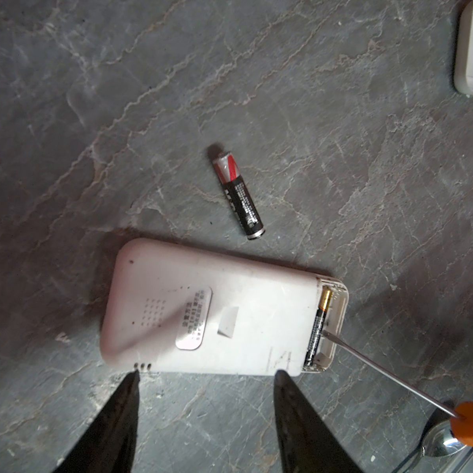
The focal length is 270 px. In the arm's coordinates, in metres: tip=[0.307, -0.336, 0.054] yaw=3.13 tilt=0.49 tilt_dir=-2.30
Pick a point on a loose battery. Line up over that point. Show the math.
Loose battery: pixel (238, 194)
Spot straight below the gripper: (182, 348)
Gap right in the image ≈ 0.030 m
Gap up in the image ≈ 0.065 m
Image right, in the arm's axes = (cos(yaw), sin(yaw)) = (cos(3.13), sin(3.13)) = (-1.000, 0.012)
Image up, in the arm's axes = (-sin(yaw), cos(yaw)) = (-0.012, -1.000)
Move = gap right * image right + gap up * image up = 0.030 * (-1.000, 0.012) + 0.065 * (-0.012, -1.000) = (-0.031, -0.065) m
Target = tip + move = (0.307, -0.336) + (-0.031, -0.065) = (0.276, -0.401) m
Length of the move = sqrt((-0.031)^2 + (-0.065)^2) = 0.072 m
Lined up already (within 0.02 m)? 0.072 >= 0.02, so no
